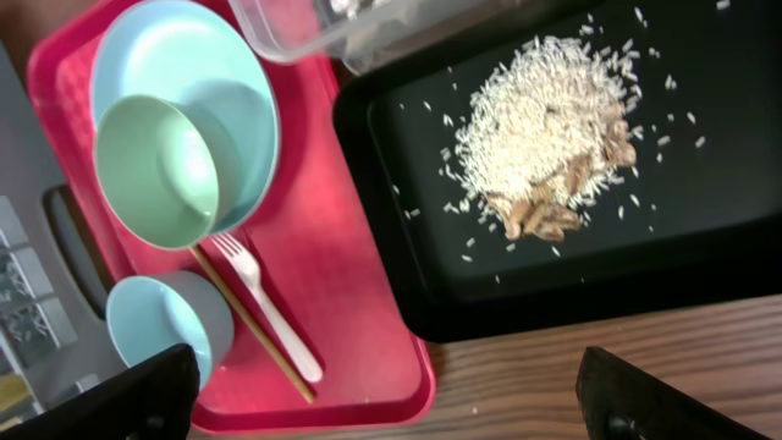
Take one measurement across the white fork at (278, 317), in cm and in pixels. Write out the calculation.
True size ~ 15.7 cm
Endpoints: (223, 233), (319, 379)
Size in pixels = sqrt((319 - 223)**2 + (379 - 233)**2) = 175 px
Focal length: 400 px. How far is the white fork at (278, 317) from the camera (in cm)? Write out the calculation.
Depth = focal length * true size / size in pixels = 400 * 15.7 / 175 = 35.9 cm
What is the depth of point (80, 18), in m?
0.328
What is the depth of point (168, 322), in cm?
40.2
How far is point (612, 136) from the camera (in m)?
0.239
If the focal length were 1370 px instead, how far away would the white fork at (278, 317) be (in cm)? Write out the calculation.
Depth = focal length * true size / size in pixels = 1370 * 15.7 / 175 = 122.9 cm
